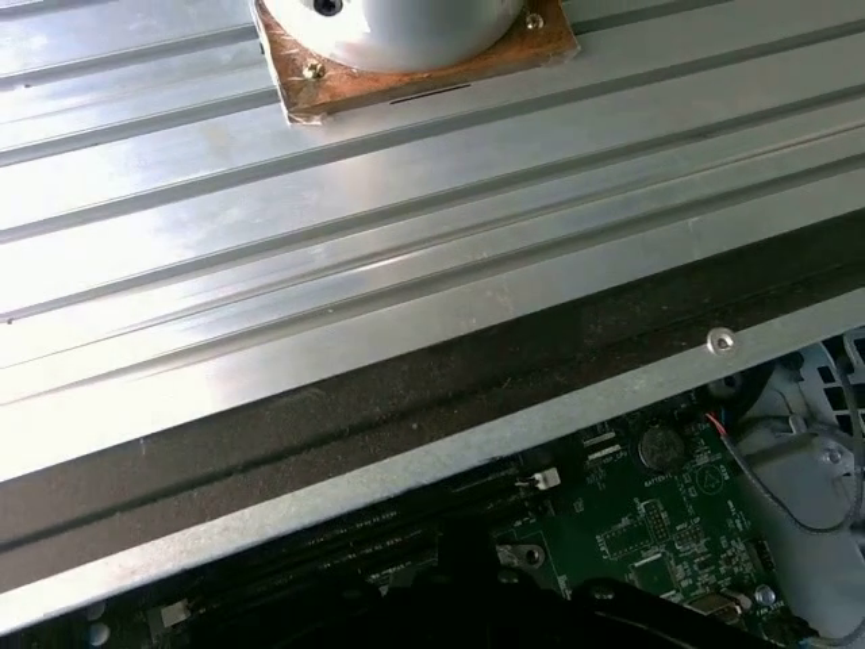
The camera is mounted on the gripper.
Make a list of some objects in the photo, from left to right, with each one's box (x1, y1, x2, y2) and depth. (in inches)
silver screw: [303, 61, 326, 80]; 10.5 in
green circuit board: [497, 416, 784, 631]; 8.8 in
silver screw: [526, 12, 545, 31]; 11.2 in
silver screw: [591, 585, 615, 600]; 4.1 in
silver screw: [707, 327, 738, 356]; 3.2 in
silver screw: [754, 584, 777, 607]; 8.6 in

